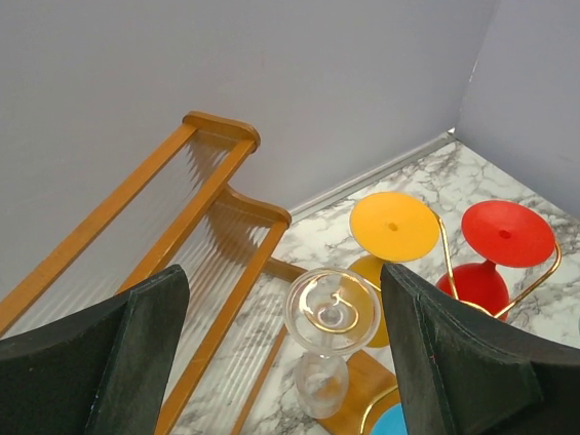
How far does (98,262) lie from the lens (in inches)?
16.49

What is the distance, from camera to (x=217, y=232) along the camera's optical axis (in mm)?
683

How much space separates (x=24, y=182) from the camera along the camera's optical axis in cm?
49.4

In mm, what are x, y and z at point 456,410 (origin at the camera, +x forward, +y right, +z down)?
(79, 33, 39)

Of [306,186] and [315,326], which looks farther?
[306,186]

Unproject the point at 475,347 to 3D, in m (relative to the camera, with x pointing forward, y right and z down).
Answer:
(0.071, 0.034, 0.024)

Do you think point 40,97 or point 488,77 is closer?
point 40,97

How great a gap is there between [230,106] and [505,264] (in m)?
0.433

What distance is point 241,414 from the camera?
0.549 meters

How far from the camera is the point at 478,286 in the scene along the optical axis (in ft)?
1.242

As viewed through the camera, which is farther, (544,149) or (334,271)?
(544,149)

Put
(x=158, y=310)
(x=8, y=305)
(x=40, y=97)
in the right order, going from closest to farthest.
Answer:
(x=158, y=310) < (x=8, y=305) < (x=40, y=97)

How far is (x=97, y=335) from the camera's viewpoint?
0.084 m

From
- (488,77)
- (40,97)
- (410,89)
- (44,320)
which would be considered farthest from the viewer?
(488,77)

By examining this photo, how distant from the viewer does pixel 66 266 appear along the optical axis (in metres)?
0.386

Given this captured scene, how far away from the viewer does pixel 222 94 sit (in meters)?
0.577

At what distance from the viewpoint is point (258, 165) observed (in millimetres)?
705

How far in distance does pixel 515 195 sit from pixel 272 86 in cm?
57.8

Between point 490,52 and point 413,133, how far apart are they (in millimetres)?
229

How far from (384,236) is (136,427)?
262 mm

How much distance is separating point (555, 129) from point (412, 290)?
2.869 feet

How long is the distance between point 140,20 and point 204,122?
0.132 meters

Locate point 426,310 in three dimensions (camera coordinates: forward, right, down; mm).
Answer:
(98, 34, 23)
